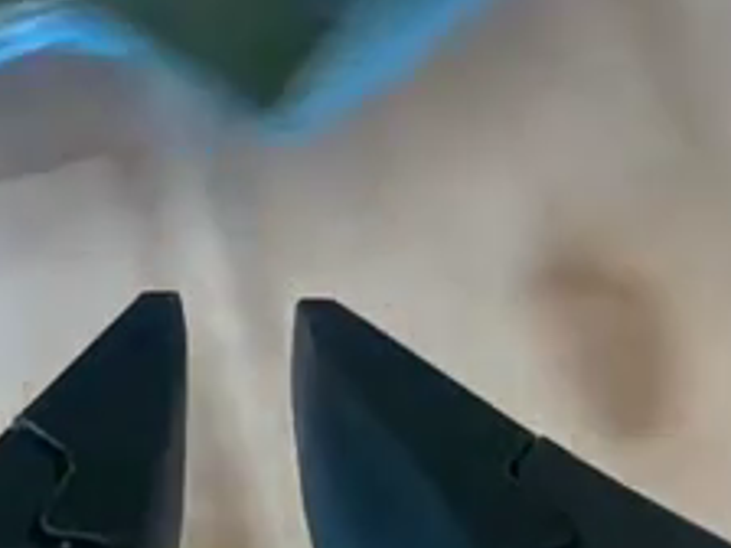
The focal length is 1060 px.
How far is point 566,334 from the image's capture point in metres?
0.186

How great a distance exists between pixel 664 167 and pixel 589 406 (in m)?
0.043

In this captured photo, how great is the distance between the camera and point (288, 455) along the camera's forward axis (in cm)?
18.1

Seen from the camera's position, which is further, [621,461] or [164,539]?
[621,461]

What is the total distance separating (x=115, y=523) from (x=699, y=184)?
151mm

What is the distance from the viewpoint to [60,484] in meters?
0.065

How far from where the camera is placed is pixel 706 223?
19.0 centimetres

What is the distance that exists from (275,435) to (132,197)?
0.049 meters

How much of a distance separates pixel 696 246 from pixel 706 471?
1.43 inches

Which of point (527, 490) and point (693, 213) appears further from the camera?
point (693, 213)

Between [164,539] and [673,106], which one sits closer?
[164,539]

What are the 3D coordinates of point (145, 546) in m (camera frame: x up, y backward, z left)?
(-0.016, -0.062, 0.013)

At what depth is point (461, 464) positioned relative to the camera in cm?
7.4

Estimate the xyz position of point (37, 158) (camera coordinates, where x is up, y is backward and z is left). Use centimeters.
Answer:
(2.1, -19.0, 6.1)

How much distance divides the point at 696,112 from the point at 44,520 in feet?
0.522

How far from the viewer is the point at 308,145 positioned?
192 mm

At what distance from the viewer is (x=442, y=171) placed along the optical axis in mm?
191

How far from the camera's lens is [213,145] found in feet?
0.627

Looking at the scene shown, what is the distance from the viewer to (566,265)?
188 millimetres

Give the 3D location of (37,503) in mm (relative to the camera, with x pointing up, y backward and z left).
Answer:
(-14, -62, 20)
